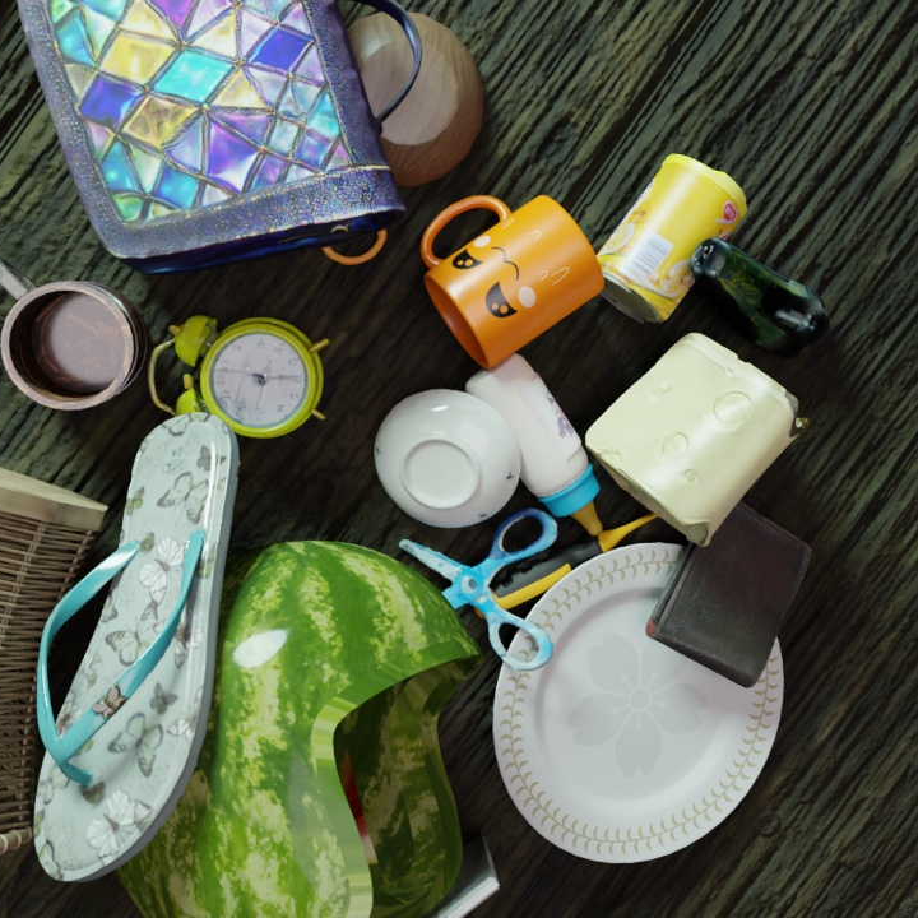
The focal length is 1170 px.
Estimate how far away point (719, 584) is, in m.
0.85
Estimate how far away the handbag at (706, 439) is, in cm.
81.3
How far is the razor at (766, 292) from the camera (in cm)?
81.6
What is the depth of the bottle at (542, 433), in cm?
82.7
